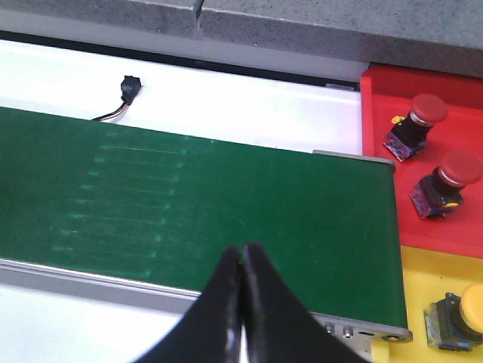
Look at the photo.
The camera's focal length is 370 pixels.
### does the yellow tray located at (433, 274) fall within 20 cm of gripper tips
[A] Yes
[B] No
B

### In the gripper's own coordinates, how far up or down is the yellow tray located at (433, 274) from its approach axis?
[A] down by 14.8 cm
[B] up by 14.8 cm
A

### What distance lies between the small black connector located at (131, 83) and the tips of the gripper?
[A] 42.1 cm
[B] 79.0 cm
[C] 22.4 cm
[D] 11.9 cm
A

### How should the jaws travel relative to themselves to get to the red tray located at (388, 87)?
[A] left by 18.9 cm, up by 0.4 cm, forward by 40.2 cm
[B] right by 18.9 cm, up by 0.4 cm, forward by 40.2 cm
B

